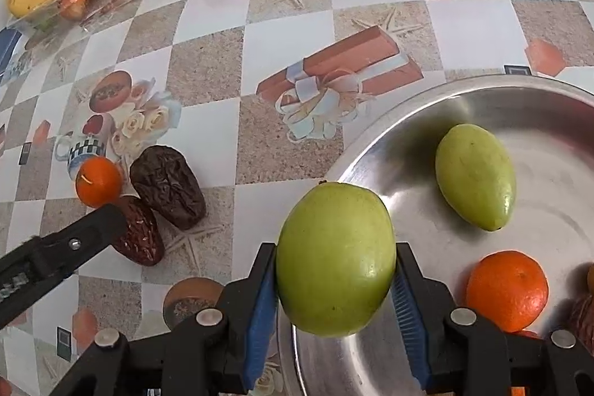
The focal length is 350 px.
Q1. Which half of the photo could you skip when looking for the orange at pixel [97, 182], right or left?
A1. Right.

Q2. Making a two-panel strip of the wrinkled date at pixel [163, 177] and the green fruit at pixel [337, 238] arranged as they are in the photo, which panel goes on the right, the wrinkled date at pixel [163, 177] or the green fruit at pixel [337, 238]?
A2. The green fruit.

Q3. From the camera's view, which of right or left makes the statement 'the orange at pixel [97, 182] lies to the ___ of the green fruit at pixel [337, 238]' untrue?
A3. Right.

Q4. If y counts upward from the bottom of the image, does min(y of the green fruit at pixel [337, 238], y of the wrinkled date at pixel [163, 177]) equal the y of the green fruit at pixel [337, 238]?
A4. Yes.

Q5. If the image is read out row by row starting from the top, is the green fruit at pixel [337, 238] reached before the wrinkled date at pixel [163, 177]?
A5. No.

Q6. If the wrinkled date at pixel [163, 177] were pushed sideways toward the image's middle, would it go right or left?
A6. Right.

